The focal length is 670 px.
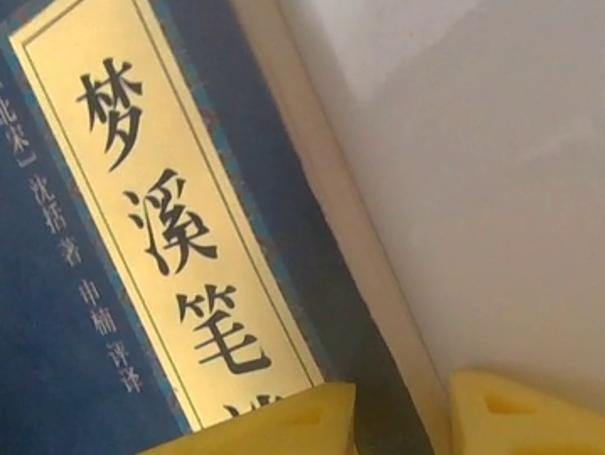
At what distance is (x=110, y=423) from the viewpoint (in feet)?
0.40

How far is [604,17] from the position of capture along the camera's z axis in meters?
0.07

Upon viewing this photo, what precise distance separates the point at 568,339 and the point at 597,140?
2.6cm

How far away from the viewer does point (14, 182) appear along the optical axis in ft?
0.38

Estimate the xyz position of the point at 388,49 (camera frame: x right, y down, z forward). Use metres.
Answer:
(0.011, -0.023, 0.085)

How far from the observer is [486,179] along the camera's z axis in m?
0.08

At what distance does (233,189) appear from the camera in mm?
93

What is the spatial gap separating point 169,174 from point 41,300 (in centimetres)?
4.0

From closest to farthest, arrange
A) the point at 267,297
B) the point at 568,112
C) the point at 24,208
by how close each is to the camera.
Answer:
the point at 568,112, the point at 267,297, the point at 24,208

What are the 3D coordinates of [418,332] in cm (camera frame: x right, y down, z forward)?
(1.7, 1.5, 9.5)

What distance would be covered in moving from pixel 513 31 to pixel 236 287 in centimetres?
5.2

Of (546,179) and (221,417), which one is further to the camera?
(221,417)

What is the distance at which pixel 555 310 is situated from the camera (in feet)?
0.27

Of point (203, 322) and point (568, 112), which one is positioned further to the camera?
point (203, 322)

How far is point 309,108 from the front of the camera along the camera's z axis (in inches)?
3.57

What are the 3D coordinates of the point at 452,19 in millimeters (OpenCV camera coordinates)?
(18, -26, 79)

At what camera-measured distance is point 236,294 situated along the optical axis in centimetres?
9.8

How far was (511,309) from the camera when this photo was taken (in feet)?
0.28

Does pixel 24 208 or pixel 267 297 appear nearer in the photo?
pixel 267 297

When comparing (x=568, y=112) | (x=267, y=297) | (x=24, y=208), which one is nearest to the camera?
(x=568, y=112)

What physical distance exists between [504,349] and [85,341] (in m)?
0.07

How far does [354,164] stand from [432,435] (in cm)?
3.8

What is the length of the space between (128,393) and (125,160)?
40 mm
